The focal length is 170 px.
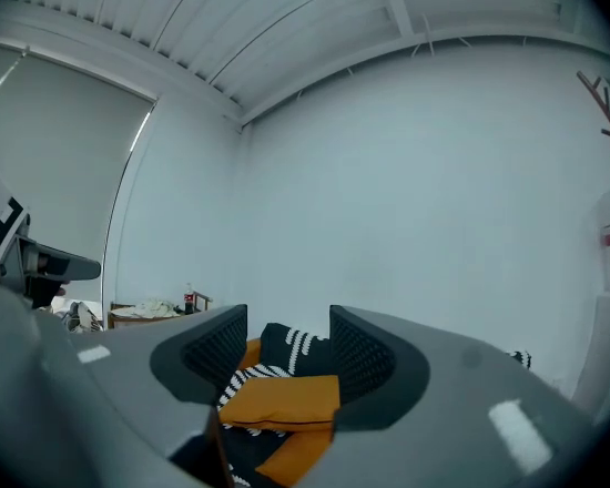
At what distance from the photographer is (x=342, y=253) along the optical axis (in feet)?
3.269

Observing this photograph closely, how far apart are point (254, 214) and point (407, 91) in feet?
5.212

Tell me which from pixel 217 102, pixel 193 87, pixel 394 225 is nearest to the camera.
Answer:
pixel 394 225

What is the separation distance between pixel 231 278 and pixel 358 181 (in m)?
1.379

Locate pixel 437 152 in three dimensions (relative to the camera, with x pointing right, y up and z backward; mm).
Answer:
(763, 488, -742)

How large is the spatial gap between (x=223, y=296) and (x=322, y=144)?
1.655 metres

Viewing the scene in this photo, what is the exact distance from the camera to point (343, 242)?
39.48 inches

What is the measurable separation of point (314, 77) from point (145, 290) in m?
2.302

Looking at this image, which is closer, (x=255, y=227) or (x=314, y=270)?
(x=314, y=270)

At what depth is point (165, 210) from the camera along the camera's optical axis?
3.583ft

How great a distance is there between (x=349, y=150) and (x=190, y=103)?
1.676 meters

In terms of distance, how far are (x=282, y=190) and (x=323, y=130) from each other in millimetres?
602

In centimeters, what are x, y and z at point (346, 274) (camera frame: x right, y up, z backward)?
(24.0, -17.7, -96.7)

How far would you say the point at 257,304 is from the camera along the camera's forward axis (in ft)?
4.262

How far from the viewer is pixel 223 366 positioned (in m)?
0.072

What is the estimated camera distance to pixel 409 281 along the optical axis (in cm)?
78.4

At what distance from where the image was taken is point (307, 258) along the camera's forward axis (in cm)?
111.7

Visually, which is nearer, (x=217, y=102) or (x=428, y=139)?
(x=428, y=139)

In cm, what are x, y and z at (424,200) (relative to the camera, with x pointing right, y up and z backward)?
(63.3, 21.4, -78.0)

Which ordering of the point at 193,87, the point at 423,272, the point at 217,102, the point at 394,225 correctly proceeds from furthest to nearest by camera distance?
the point at 217,102 > the point at 193,87 > the point at 394,225 > the point at 423,272

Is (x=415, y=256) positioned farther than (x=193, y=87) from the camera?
No

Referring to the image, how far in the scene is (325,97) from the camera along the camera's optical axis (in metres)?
1.207

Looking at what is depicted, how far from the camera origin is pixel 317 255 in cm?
108.0
